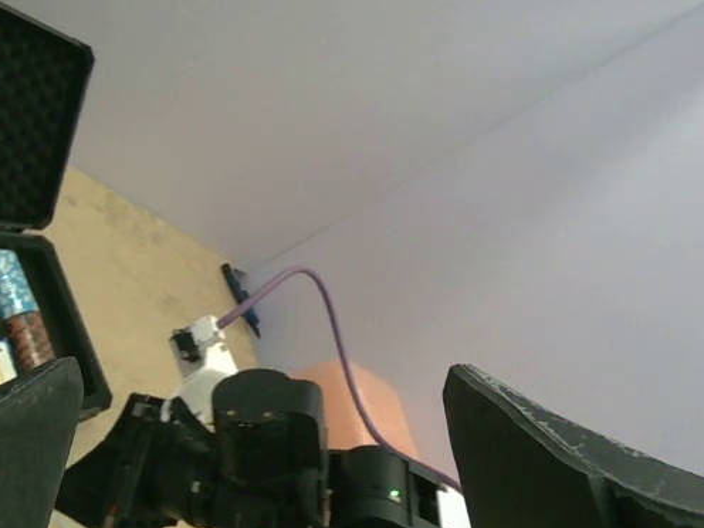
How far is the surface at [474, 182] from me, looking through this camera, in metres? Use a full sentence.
Relative to the camera, the surface at [474, 182] sits at a depth of 1.084 m.

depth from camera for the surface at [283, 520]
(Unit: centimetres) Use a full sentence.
The surface at [283, 520] is at a depth of 38.0 cm.

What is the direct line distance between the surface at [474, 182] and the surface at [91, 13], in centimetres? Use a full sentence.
Between the surface at [474, 182] and the surface at [91, 13], the distance is 66.5 cm.

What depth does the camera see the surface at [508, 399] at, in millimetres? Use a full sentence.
The surface at [508, 399] is at a depth of 116 mm.

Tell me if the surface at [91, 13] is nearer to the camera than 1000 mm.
yes

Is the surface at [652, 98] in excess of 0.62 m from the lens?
yes

